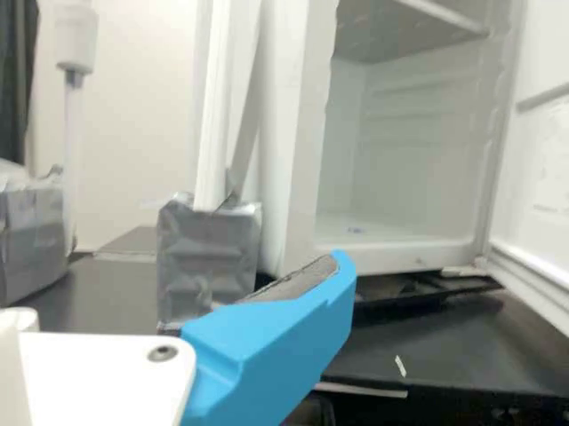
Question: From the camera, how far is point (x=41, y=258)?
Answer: 42.1 cm

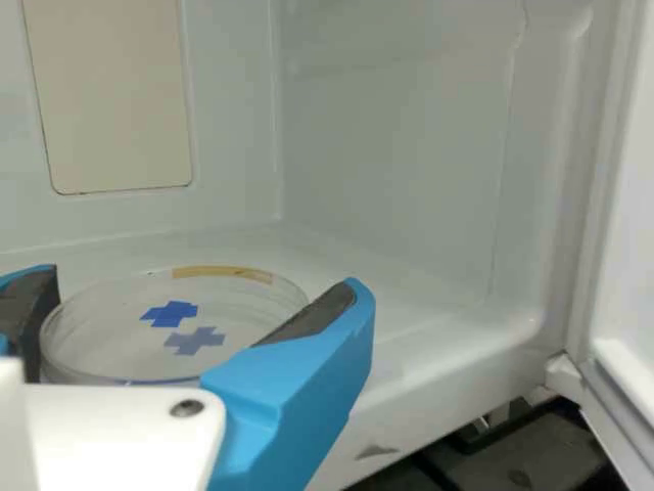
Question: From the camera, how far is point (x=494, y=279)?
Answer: 23.1 cm

